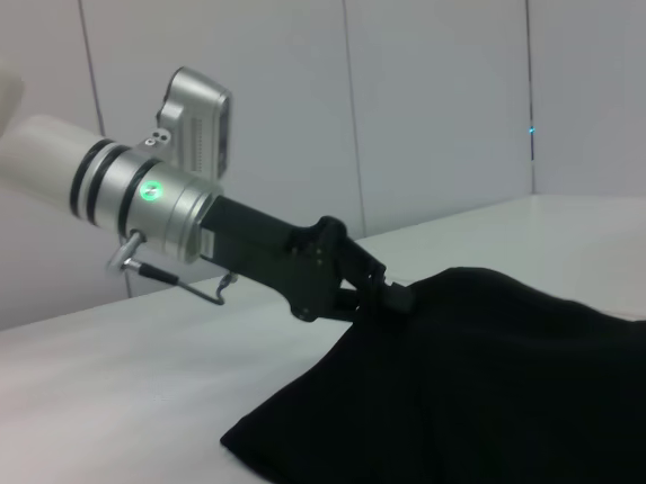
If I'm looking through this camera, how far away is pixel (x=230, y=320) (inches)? 26.7 inches.
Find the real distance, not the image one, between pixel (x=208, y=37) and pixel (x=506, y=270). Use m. 0.493 metres.
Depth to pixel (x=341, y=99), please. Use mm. 1039 millimetres.
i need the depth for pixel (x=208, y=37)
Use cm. 91.1 centimetres.
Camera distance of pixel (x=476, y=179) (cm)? 120.9 centimetres.
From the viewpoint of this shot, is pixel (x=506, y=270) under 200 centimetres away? Yes.
